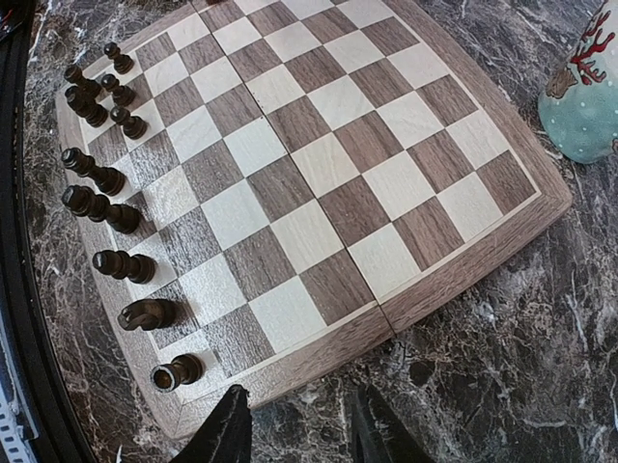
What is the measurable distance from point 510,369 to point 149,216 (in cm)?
24.5

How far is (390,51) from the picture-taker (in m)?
0.189

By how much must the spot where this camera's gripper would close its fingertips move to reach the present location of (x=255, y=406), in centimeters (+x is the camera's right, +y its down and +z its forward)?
(-2.4, 3.9, 6.3)

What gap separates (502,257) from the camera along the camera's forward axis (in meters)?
0.158

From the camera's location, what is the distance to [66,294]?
20.3 cm

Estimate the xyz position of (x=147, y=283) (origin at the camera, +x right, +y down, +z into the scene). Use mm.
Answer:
(-87, 29, 174)

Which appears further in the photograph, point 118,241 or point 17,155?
point 17,155

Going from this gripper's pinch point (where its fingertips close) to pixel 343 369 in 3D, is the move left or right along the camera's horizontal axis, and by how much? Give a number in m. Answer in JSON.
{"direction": "right", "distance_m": 0.025}

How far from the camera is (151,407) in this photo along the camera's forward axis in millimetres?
159

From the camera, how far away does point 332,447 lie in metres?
0.171

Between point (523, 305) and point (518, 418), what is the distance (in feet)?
0.254

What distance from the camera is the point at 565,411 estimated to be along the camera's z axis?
158 millimetres

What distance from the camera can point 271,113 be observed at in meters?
0.188

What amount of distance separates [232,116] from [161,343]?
5.50 inches

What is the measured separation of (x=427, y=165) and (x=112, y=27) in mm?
329

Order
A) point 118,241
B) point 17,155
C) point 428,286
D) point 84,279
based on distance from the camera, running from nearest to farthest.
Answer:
point 428,286 → point 118,241 → point 84,279 → point 17,155

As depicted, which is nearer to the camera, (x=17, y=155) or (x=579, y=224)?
(x=579, y=224)

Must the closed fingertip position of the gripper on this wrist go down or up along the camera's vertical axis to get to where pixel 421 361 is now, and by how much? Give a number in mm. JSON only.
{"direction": "down", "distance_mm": 25}

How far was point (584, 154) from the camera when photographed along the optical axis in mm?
178

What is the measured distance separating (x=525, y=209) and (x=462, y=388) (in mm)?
114

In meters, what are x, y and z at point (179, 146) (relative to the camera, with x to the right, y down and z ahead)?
(-0.075, -0.053, 0.190)

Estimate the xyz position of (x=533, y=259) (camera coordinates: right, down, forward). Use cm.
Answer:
(15.6, 1.8, 18.4)

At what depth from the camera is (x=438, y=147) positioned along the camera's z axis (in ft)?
0.569

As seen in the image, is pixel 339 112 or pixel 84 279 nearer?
pixel 339 112

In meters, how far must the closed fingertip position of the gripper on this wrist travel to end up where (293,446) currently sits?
0.111

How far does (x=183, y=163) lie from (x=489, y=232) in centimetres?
18.0

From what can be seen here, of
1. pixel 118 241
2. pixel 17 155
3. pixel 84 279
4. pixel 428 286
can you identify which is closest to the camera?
pixel 428 286
